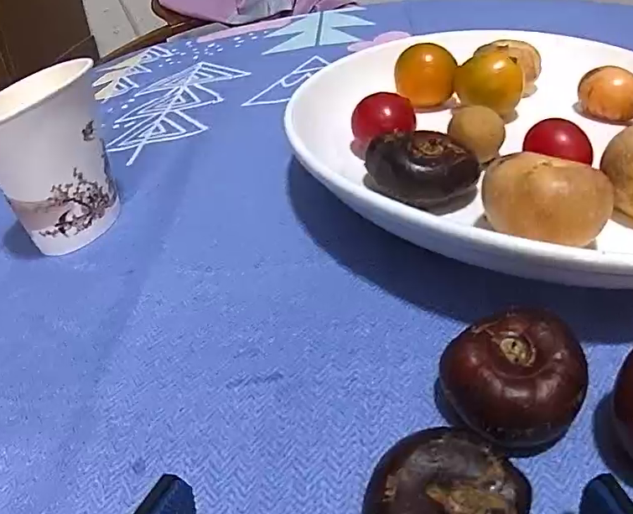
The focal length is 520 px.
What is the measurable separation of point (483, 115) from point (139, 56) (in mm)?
445

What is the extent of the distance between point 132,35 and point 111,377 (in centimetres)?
136.5

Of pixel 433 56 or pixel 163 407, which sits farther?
pixel 433 56

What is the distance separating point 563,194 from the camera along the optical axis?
0.152 m

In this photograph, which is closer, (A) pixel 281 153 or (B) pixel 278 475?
(B) pixel 278 475

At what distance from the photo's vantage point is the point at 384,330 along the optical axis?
170 millimetres

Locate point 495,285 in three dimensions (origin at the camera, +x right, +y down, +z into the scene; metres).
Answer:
(0.064, 0.009, 0.178)

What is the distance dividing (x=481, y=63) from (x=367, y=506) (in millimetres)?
229

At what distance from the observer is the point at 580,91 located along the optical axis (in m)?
0.261

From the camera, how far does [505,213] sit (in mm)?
161

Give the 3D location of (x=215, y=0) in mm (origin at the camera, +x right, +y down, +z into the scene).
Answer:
(-226, -548, 988)

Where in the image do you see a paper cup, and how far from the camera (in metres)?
[46, 160], 0.213 metres

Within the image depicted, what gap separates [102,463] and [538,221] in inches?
6.26

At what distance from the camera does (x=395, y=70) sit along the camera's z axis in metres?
0.279

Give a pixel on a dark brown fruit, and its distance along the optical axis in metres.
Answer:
(446,512), 0.099 metres

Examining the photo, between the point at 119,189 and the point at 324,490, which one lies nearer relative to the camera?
the point at 324,490

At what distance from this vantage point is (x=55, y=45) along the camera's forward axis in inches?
42.30

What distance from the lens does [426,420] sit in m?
0.140

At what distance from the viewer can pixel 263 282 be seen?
199 millimetres
